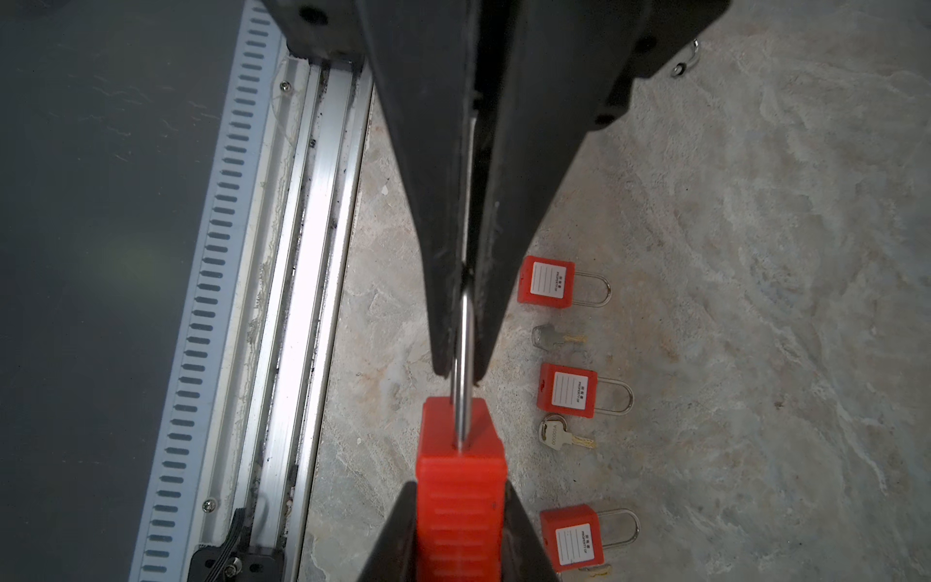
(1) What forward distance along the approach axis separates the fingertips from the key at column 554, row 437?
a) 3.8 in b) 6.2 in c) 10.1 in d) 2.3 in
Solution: b
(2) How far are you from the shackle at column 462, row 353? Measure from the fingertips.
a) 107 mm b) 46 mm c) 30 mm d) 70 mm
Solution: b
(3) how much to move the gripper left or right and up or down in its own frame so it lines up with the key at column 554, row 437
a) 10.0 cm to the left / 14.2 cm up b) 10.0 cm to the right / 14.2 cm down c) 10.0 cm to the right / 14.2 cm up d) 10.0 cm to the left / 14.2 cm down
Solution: b
